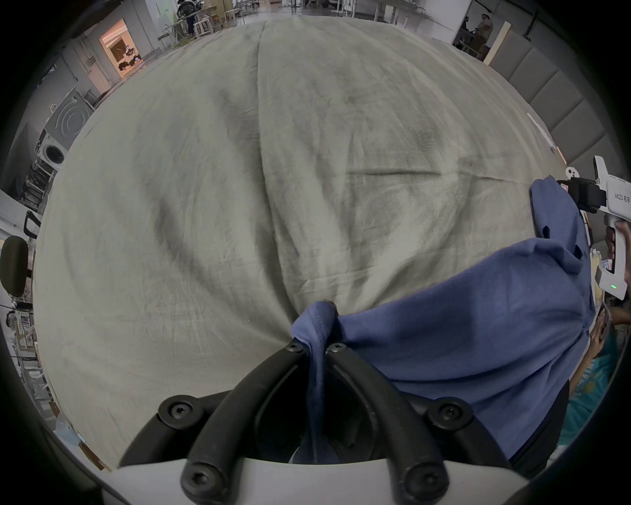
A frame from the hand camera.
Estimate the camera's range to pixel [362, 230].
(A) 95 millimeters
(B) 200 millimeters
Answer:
A
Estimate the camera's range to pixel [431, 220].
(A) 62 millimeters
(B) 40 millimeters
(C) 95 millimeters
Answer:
C
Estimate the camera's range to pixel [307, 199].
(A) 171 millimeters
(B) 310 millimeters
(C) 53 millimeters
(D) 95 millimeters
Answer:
D
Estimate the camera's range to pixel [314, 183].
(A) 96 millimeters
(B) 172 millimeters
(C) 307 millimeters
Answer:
A
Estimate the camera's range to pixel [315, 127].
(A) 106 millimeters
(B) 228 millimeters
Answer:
A
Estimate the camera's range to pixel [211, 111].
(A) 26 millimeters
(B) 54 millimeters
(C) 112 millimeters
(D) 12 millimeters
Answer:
C
